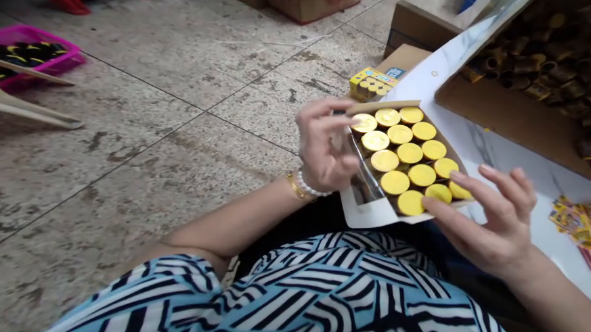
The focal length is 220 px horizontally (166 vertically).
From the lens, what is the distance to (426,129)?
22.7 cm

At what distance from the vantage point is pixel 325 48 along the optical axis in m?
1.148

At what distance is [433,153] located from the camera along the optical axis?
0.222 meters

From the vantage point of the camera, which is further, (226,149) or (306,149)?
(226,149)

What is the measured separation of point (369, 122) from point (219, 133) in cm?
100.2

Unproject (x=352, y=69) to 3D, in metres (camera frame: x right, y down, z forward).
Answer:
(0.273, -0.699, 1.104)

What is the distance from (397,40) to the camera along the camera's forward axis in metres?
0.847

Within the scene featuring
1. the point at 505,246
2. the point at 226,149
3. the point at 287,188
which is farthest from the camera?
the point at 226,149

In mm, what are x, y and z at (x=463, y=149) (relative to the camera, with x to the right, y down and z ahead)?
(272, -29, 303)

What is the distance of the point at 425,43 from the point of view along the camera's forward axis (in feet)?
2.487

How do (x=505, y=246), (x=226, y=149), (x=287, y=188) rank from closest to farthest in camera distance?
(x=505, y=246)
(x=287, y=188)
(x=226, y=149)

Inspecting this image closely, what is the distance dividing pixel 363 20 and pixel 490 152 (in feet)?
4.830

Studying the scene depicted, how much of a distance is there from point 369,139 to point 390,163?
43 millimetres

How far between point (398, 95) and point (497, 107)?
0.219 metres

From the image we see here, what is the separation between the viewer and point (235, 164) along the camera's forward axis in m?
1.123

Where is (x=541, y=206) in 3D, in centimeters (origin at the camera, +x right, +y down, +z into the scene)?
(39.5, 10.5, 26.9)

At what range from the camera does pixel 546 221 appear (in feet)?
0.869

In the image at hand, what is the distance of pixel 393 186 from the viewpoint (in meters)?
0.221

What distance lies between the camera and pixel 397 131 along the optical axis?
0.233m

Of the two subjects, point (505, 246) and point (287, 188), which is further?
point (287, 188)

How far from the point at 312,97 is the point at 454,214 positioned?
1043 millimetres

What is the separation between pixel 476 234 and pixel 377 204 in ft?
0.315
